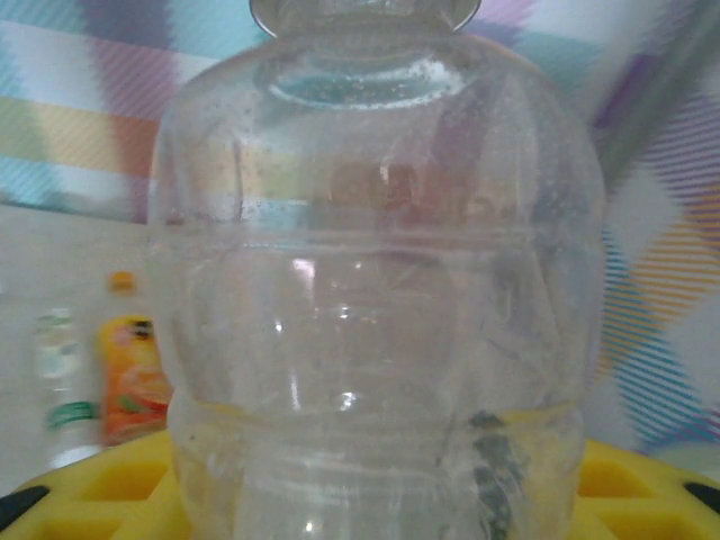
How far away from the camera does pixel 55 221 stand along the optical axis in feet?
1.998

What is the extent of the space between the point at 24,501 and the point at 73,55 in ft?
1.801

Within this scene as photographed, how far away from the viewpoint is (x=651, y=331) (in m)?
0.463

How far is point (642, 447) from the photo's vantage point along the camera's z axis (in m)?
0.455

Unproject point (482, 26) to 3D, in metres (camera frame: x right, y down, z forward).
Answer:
(0.128, -0.247, 0.442)

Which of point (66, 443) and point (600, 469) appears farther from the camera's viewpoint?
point (66, 443)

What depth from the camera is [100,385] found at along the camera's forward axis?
0.435 m

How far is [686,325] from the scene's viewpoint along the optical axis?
42.3cm

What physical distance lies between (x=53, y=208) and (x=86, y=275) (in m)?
0.143

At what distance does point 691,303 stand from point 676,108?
207 millimetres

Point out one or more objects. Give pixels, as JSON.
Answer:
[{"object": "clear plastic bottle", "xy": [371, 281]}]

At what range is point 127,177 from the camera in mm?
585

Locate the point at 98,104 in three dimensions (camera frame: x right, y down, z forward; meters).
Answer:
(-0.298, -0.195, 0.509)

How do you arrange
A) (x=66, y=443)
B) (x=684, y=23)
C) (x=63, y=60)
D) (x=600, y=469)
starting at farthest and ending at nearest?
(x=63, y=60), (x=684, y=23), (x=66, y=443), (x=600, y=469)

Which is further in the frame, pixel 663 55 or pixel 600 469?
pixel 663 55

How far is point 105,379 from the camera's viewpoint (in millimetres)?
433

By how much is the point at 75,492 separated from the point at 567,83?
558 millimetres

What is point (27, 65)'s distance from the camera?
47.8 cm
